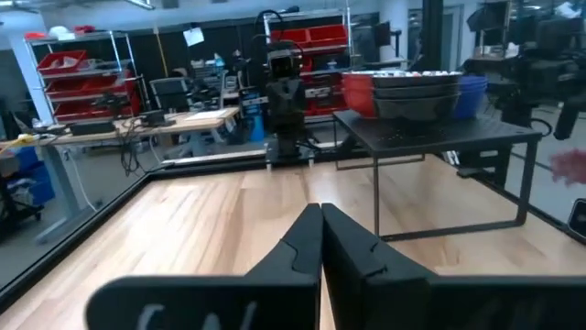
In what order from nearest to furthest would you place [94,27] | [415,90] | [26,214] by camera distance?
[415,90] → [26,214] → [94,27]

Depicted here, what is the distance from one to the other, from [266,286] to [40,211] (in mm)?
3708

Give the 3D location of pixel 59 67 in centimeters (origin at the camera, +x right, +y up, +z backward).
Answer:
(-313.5, 133.2, -388.9)

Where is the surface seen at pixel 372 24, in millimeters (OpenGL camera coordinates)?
(1126, 2106, -4329)

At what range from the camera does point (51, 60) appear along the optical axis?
3882 millimetres

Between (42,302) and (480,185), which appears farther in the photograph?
(480,185)

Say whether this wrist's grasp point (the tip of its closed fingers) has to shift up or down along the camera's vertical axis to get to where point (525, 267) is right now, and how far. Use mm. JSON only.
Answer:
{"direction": "down", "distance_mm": 97}

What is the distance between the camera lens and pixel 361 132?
1.527 ft

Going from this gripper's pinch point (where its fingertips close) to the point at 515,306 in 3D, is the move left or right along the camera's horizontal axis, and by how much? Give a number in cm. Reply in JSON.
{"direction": "right", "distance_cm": 1.6}

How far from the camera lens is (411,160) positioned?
71.6 cm

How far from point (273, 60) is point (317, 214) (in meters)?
0.528

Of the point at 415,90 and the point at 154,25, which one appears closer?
the point at 415,90

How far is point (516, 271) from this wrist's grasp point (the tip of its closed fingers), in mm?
349

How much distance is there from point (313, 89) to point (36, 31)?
194.45 inches

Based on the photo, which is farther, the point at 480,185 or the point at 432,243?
the point at 480,185

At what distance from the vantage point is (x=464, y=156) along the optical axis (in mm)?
671

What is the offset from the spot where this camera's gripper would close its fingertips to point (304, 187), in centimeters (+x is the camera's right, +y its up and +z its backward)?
(0.9, -2.2, -51.6)

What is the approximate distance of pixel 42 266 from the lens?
421 mm

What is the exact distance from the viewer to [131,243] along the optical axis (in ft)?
1.576

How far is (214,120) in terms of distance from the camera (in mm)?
2112

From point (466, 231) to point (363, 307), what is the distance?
0.431 m

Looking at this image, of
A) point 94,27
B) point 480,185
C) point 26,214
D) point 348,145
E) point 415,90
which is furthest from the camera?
point 94,27

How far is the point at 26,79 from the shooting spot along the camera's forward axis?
3.847 m

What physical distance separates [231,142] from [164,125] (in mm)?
895

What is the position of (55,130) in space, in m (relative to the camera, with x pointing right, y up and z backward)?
(-1.775, 0.275, -2.169)

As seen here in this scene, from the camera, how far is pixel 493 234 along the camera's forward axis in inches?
16.10

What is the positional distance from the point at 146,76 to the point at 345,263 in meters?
4.766
